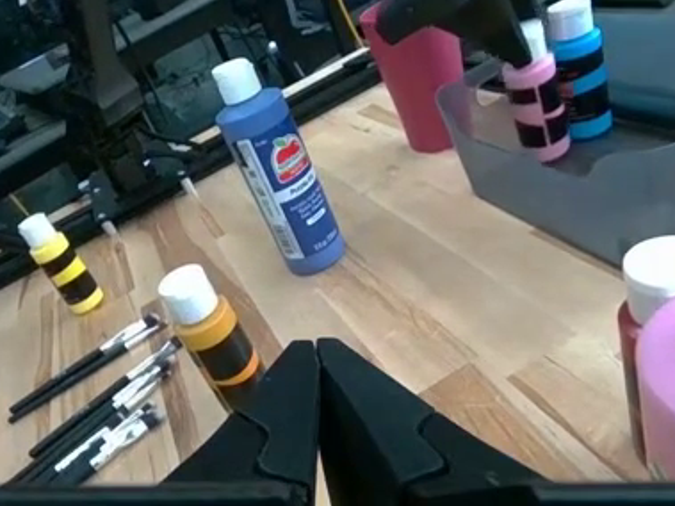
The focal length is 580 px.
Quick one: is the blue bottle at x=253, y=118 under 7 centimeters wide?
1: Yes
2: No
1
How long is the blue bottle at x=253, y=118, measured along its longest visible side?
1: 32.0 centimeters
2: 16.6 centimeters
2
Please estimate how far the grey tray at x=638, y=186 lies from the blue bottle at x=253, y=118.
1: 38.9 centimeters
2: 13.1 centimeters
3: 22.6 centimeters
3
